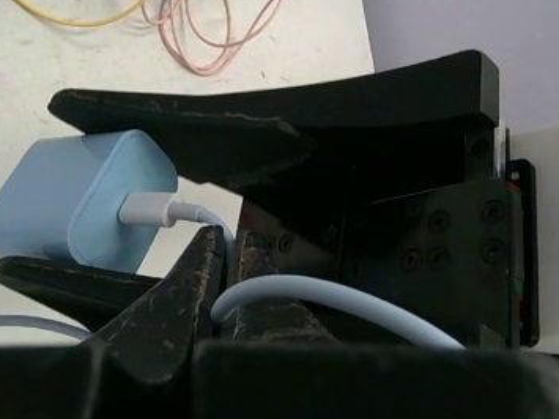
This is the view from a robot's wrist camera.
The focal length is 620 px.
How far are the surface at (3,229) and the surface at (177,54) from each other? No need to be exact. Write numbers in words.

Thirty-nine centimetres

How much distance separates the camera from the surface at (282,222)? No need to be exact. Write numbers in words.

Twenty-one centimetres

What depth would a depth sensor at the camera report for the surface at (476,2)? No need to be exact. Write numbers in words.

Eighty centimetres

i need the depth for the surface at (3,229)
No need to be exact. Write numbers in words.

Sixteen centimetres

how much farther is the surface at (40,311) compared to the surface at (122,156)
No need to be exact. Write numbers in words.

Twenty-four centimetres

